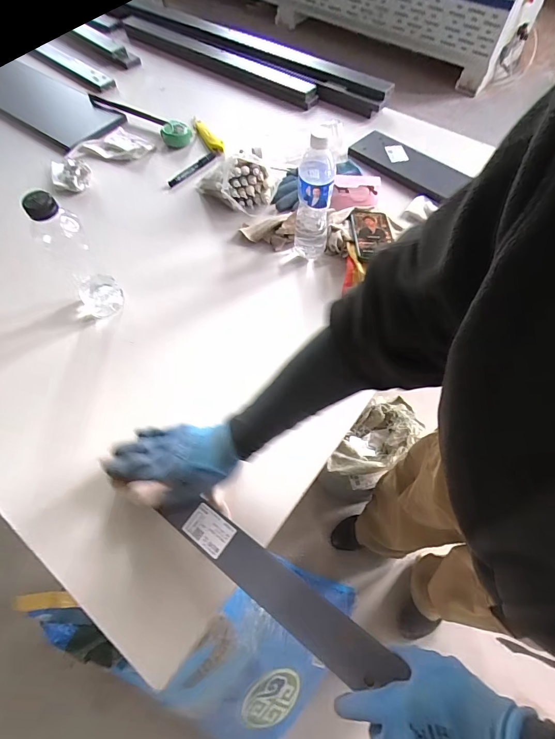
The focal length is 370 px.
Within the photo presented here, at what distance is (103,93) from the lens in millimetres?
1117

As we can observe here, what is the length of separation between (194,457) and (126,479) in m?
0.104

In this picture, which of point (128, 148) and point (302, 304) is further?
point (128, 148)

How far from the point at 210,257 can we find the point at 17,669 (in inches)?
52.35

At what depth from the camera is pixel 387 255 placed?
11.47 inches

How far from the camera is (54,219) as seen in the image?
0.523 m

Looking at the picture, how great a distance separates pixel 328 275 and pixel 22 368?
592mm

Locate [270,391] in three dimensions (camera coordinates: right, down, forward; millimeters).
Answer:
(-9, 26, 418)

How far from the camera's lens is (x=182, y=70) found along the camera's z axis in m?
1.193

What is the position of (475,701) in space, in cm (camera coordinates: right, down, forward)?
(16.5, 27.7, 30.6)

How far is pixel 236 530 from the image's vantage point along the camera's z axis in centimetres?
45.7

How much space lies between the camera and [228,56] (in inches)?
46.39

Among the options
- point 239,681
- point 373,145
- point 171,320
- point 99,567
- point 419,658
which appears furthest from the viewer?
point 373,145

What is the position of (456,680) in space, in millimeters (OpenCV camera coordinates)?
(156, 271, 319)

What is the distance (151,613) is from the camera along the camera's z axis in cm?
45.6

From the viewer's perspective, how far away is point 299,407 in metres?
0.425

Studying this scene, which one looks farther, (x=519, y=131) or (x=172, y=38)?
(x=172, y=38)

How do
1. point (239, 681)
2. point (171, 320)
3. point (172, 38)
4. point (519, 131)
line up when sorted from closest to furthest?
point (519, 131) → point (171, 320) → point (239, 681) → point (172, 38)

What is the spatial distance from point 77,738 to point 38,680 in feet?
0.630

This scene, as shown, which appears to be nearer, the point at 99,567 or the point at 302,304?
the point at 99,567

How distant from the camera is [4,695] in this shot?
3.456ft

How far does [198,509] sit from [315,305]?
16.53 inches

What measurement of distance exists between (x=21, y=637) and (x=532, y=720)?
141.2cm
